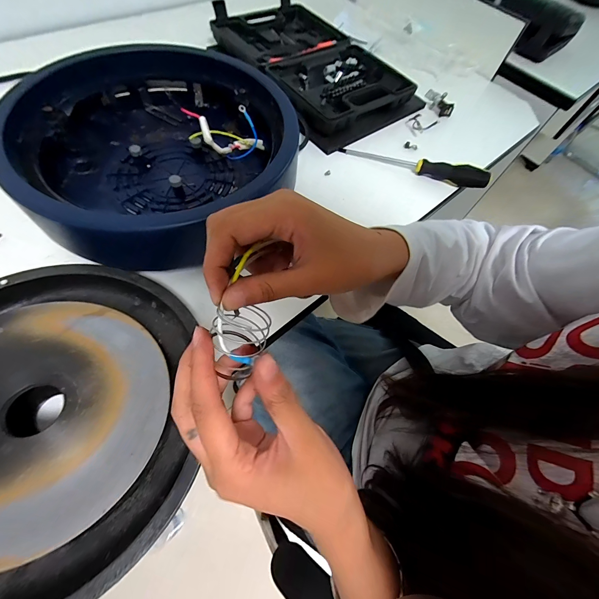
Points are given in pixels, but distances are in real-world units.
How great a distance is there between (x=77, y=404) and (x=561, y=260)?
1.332ft

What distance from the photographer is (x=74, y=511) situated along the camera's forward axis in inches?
7.63

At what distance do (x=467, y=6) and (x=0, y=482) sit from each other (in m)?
0.973

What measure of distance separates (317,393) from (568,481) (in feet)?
0.898

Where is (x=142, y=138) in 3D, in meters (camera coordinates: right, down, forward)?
(-0.218, -0.224, 0.398)

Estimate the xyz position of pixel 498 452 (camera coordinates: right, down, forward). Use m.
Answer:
(0.157, 0.120, 0.225)

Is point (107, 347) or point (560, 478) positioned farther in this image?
point (107, 347)

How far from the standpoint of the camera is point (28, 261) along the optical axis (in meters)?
0.312

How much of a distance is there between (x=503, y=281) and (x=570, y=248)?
5.5 centimetres

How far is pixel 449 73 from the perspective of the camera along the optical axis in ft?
1.981

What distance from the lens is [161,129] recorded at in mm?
407

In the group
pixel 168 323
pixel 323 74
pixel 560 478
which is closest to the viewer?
pixel 560 478

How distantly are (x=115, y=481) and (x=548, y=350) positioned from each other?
350 millimetres

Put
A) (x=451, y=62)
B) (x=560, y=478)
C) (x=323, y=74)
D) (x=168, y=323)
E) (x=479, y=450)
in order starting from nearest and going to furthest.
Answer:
(x=560, y=478)
(x=479, y=450)
(x=168, y=323)
(x=323, y=74)
(x=451, y=62)

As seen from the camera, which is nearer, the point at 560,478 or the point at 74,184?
the point at 560,478

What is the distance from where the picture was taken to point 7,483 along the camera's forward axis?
0.192 m

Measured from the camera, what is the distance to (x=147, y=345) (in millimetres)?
257

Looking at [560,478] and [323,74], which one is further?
[323,74]

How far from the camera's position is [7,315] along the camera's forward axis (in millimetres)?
242

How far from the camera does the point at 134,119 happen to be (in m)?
0.406

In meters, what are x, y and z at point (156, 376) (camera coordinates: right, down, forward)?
(-0.122, 0.066, 0.245)

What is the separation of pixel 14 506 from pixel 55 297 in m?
0.181

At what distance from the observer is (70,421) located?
0.216 meters
